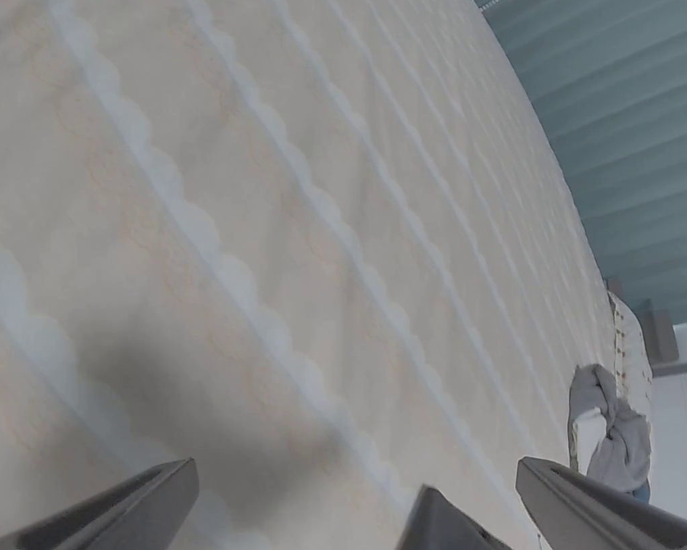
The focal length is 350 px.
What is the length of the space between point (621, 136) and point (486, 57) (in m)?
0.890

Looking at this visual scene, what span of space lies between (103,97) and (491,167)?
44.1 cm

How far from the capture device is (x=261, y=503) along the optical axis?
0.433ft

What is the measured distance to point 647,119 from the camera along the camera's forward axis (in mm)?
1015

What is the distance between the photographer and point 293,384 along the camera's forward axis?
161mm

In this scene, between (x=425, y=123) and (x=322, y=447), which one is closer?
(x=322, y=447)

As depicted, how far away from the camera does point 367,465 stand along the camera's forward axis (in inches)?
6.95

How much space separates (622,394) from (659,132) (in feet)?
3.338

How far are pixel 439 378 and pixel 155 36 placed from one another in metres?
0.275

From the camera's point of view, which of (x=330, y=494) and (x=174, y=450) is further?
(x=330, y=494)

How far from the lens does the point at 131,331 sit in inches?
4.65

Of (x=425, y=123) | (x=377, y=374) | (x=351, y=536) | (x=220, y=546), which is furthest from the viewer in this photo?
(x=425, y=123)

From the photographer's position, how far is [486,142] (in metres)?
0.459

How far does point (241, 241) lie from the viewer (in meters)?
0.161

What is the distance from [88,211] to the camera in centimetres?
11.6

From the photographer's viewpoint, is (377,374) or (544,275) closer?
(377,374)

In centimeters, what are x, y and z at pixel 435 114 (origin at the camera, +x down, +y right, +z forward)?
(-17.5, 9.8, 35.7)

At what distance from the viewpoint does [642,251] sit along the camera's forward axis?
1296 millimetres

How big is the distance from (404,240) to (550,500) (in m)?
0.202

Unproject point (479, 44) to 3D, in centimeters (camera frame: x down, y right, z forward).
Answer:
(-52.1, 29.9, 67.8)

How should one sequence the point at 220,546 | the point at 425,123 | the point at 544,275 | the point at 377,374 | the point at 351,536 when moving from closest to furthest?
the point at 220,546 < the point at 351,536 < the point at 377,374 < the point at 425,123 < the point at 544,275

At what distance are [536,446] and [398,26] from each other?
520 millimetres

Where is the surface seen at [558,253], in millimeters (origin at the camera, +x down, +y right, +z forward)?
(-47, 430, 632)
